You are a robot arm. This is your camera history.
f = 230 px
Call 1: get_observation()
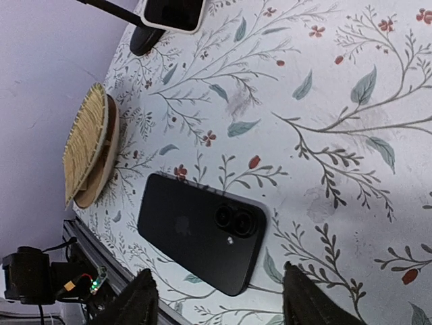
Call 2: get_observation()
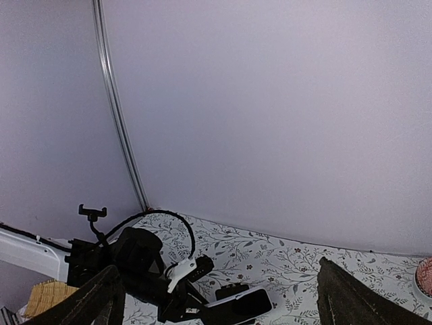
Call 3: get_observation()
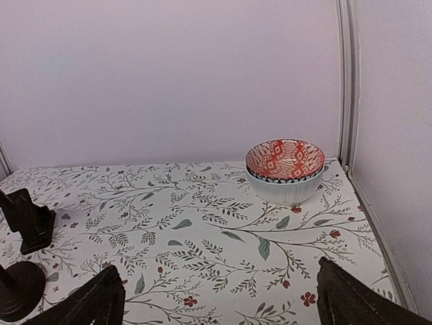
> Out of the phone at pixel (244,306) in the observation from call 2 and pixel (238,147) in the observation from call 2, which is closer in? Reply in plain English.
The closer one is the phone at pixel (244,306) in the observation from call 2.
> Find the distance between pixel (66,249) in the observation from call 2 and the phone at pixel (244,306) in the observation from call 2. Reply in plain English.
That's roughly 35 centimetres.
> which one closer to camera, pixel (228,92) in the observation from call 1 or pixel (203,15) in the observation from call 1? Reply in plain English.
Closer: pixel (228,92) in the observation from call 1
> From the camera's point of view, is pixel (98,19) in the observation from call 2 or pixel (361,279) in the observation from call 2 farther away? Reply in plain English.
Pixel (98,19) in the observation from call 2 is deeper.
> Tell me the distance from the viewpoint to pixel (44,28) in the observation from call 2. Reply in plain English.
It's roughly 54 centimetres from the lens.
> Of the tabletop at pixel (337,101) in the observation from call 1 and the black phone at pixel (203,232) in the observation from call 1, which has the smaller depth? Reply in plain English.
Going with the tabletop.
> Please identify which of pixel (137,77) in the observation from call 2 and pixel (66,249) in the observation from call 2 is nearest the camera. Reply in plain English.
Pixel (66,249) in the observation from call 2, I think.
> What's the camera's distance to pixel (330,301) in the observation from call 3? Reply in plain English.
Around 8 centimetres.
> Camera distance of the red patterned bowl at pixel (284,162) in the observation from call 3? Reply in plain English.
It's roughly 38 centimetres from the lens.
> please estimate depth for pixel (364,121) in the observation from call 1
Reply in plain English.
Roughly 12 centimetres.
